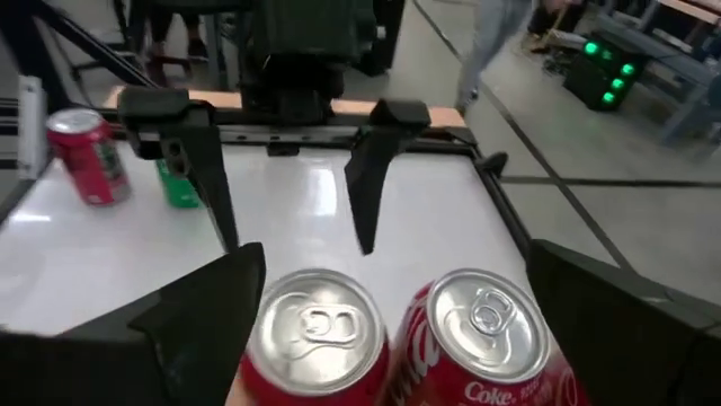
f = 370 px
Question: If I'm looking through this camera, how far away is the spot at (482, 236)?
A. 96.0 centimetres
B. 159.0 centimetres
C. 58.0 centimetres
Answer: C

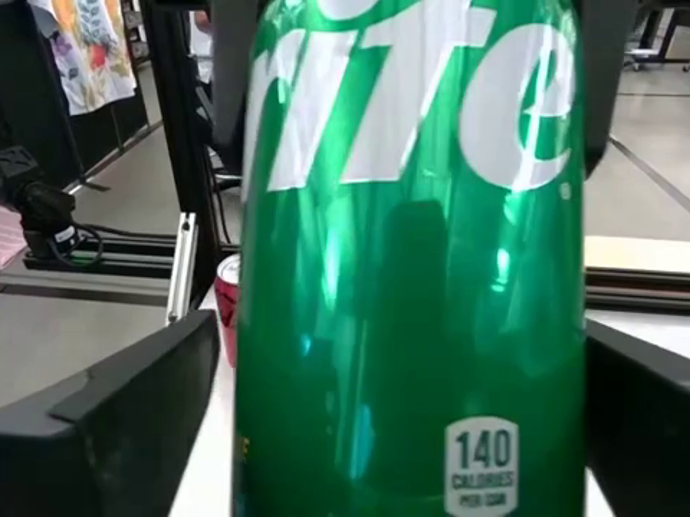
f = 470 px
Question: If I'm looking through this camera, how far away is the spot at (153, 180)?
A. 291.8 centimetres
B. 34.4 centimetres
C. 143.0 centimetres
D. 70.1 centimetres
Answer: A

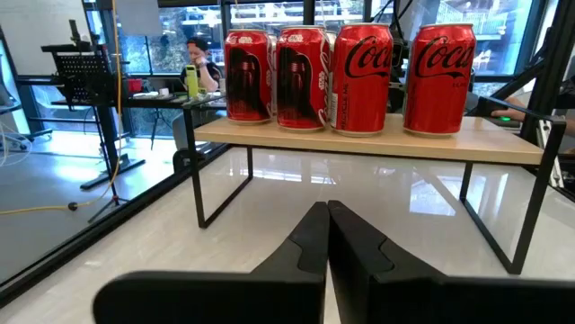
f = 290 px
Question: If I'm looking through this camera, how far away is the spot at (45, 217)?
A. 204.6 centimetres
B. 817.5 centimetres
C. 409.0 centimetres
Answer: A

